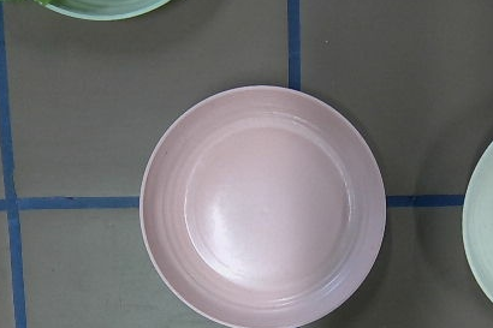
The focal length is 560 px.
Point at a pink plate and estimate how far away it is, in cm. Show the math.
Location: (262, 207)
Edge pixels: (140, 208), (385, 208)
Span in the image = 385 - 140 = 245 px
Real span ≈ 20.2 cm
Depth = focal length * real span / span in the image = 560 * 20.2 / 245 = 46.2 cm
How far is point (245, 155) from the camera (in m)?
0.47
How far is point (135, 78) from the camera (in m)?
0.47
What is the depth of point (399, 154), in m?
0.47
